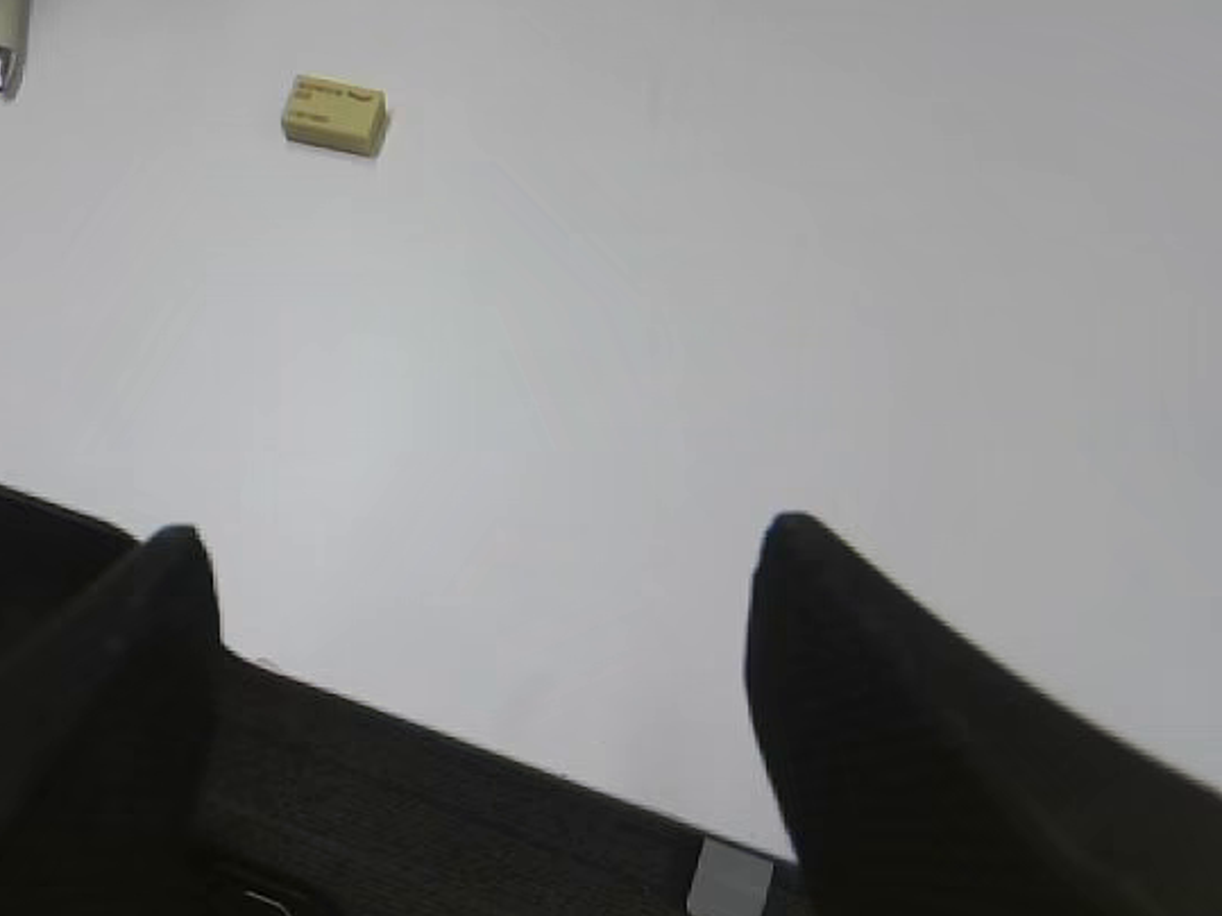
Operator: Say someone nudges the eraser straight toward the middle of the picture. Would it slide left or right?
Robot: Right.
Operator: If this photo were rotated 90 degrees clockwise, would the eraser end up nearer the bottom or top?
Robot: Top.
